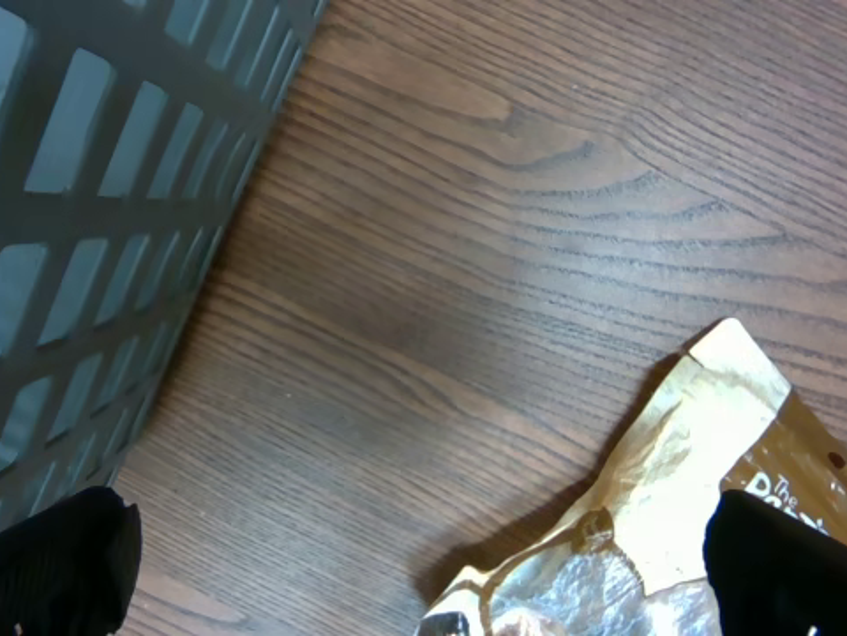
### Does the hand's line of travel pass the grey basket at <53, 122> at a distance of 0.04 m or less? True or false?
False

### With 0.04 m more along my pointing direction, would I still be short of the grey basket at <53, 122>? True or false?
False

